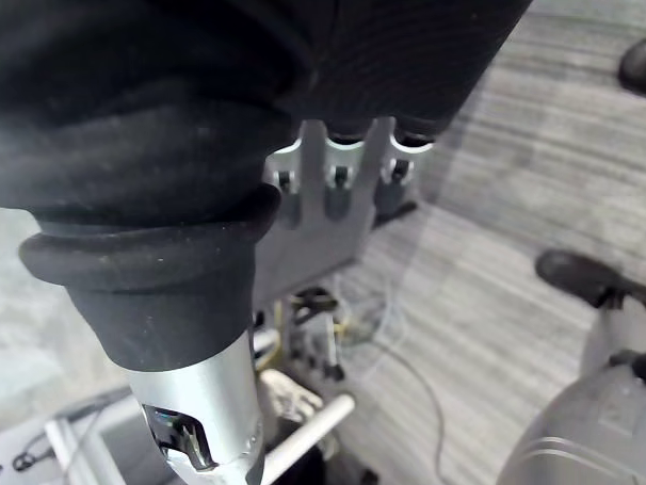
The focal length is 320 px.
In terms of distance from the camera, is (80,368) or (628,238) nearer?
(628,238)

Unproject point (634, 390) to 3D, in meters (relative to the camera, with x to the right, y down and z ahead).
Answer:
(0.263, 0.125, 0.264)

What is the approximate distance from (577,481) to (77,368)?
1.01 metres

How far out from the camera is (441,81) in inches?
2.97

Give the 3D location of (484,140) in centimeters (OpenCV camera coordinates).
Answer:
(28.7, -18.3, 59.1)

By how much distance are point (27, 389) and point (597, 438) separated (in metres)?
1.05

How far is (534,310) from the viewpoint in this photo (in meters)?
0.61

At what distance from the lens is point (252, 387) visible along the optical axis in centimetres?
7.8

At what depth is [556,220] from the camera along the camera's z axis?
1.806ft

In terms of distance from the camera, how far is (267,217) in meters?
0.06

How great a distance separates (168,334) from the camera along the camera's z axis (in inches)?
2.33

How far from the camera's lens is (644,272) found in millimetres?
489

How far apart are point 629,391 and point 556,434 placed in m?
0.09

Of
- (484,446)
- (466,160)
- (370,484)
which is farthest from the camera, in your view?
(370,484)

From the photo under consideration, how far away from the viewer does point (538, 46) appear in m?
0.51

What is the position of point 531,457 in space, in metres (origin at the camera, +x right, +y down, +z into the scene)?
(0.148, 0.153, 0.221)

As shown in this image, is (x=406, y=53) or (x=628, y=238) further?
(x=628, y=238)

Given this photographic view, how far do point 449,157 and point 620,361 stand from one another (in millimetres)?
436

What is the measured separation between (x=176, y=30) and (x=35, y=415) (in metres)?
1.12

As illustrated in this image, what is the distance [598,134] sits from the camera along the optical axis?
19.23 inches

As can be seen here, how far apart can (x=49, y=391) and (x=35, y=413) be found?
0.07 meters

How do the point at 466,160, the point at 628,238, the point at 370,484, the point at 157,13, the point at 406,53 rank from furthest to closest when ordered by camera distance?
the point at 370,484 → the point at 466,160 → the point at 628,238 → the point at 406,53 → the point at 157,13

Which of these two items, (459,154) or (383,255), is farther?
(383,255)
